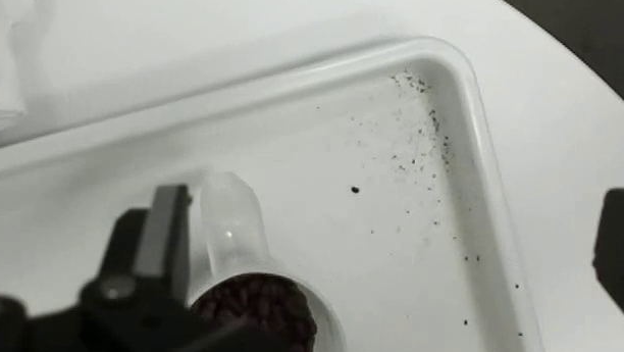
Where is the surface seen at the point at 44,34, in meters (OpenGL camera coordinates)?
(-0.150, 0.079, -0.404)

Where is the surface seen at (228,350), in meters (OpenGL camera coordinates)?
(-0.011, -0.022, -0.095)

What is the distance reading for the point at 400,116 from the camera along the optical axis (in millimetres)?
433

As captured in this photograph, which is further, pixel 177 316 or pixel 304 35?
pixel 304 35

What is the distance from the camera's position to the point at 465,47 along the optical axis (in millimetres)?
445

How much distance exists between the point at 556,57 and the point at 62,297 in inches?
12.49

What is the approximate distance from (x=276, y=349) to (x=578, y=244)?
401 mm

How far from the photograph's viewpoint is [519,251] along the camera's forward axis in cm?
42.7

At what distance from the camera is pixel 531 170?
1.495 feet

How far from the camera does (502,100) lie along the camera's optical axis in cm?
45.0

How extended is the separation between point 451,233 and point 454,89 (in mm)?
85

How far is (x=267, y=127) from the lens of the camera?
42.0 centimetres

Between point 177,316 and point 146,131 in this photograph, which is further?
point 146,131

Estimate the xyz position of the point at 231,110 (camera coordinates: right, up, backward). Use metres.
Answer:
(-0.043, 0.035, -0.398)

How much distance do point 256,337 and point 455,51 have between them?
0.335 meters

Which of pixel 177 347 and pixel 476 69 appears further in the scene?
pixel 476 69

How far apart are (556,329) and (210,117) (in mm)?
240

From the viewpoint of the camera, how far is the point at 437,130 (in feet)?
1.435

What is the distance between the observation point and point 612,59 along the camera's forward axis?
133.4 centimetres

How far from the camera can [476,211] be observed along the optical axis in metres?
0.432

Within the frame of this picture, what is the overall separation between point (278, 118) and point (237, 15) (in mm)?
64
